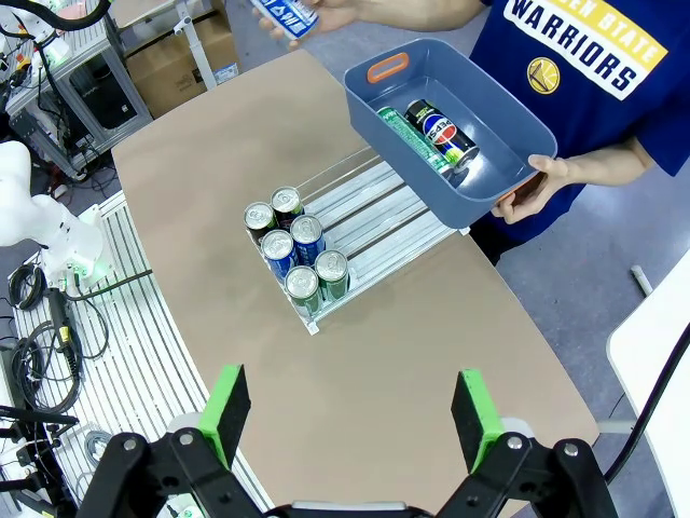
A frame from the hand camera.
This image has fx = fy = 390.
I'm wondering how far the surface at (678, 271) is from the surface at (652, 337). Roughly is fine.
About 22 cm.
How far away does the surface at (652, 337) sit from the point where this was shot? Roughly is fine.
About 68 cm.
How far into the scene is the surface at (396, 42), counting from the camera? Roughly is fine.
About 213 cm.
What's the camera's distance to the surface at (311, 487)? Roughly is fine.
About 61 cm.
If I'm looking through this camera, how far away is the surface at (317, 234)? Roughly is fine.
About 61 cm.
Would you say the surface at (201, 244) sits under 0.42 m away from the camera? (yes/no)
No.
